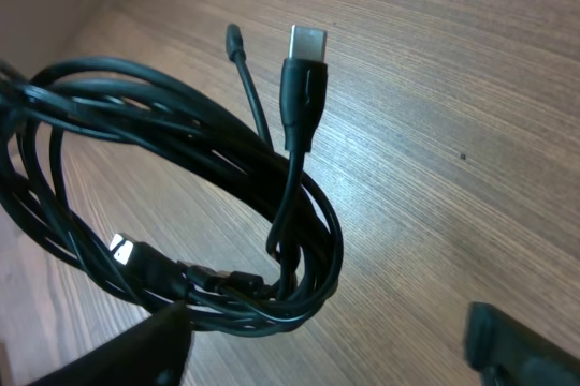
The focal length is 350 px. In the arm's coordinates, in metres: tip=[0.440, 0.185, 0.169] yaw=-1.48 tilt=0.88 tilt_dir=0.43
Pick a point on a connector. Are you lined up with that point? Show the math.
Connector: at (299, 98)
Where the gripper would land if it went straight down: (427, 328)
Offset right in the picture ≈ -0.004 m
Offset up in the picture ≈ 0.060 m
Picture right, in the arm's axes = (cos(yaw), sin(yaw)) = (cos(-1.48), sin(-1.48)) = (0.091, -0.996)
Picture up, in the arm's axes = (-sin(yaw), cos(yaw)) = (0.996, 0.091)
Move = offset right · picture right + offset up · picture up = -0.004 · (0.091, -0.996) + 0.060 · (0.996, 0.091) = (0.059, 0.009) m
Target = tip + move = (0.440, 0.185) + (0.059, 0.009) = (0.499, 0.194) m
Length of the move = √(0.059² + 0.009²) = 0.060 m
Lined up (within 0.02 m)? 0.060 ≥ 0.02, so no
